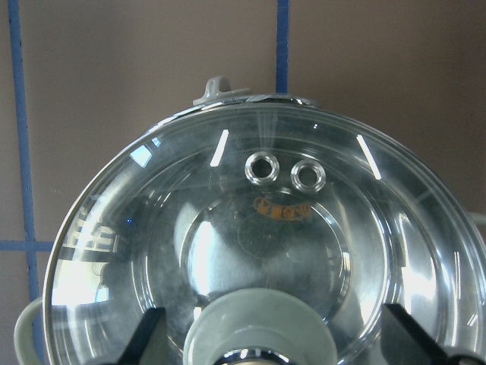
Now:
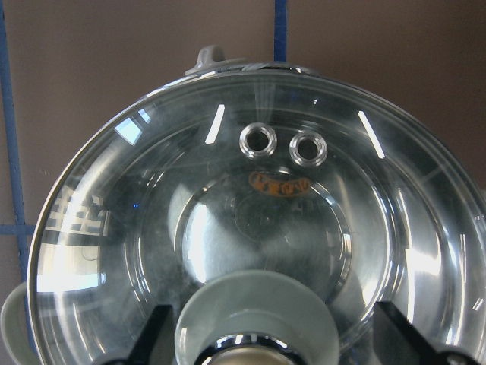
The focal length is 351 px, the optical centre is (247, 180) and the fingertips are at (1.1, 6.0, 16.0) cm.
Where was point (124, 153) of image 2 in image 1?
[137, 177]
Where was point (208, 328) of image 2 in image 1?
[215, 344]
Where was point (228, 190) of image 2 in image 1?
[232, 209]
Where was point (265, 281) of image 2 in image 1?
[268, 299]
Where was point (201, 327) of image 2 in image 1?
[208, 342]
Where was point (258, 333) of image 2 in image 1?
[262, 348]
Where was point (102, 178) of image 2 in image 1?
[115, 199]
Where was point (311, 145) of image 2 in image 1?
[311, 173]
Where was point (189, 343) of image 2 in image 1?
[197, 357]
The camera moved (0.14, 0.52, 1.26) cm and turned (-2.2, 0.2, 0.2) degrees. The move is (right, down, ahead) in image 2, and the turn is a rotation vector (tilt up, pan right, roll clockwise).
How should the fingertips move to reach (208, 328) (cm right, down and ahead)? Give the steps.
In image 1: (215, 344)
Lens distortion: small
Without the rotation = (215, 344) rotated by (2.2, -0.2, -0.2) degrees = (215, 328)
Shift in x = 215 - 208 = 7 px, too small to triangulate
Estimated depth ≈ 14.2 cm
Right of the camera = (x - centre x) × depth / focal length = (208 - 247) × 14.2 / 351 = -1.6 cm
Down from the camera = (y - centre y) × depth / focal length = (328 - 180) × 14.2 / 351 = 6.0 cm
From the fingertips = (right, down, depth) - fingertips = (-1.6, 6.0, 14.2) - (1.1, 6.0, 16.0) = (-2.7, 0.0, -1.8) cm
Between the fingers? maybe
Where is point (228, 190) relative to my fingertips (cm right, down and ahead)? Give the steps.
In image 1: (232, 209)
Lens distortion: small
Without the rotation = (232, 209) rotated by (2.2, -0.2, -0.2) degrees = (231, 196)
Shift in y = 196 - 190 = 6 px, too small to triangulate
Estimated depth ≈ 25.6 cm
Right of the camera = (x - centre x) × depth / focal length = (228 - 247) × 25.6 / 351 = -1.4 cm
Down from the camera = (y - centre y) × depth / focal length = (190 - 180) × 25.6 / 351 = 0.7 cm
From the fingertips = (right, down, depth) - fingertips = (-1.4, 0.7, 25.6) - (1.1, 6.0, 16.0) = (-2.5, -5.3, 9.6) cm
Between the fingers? no
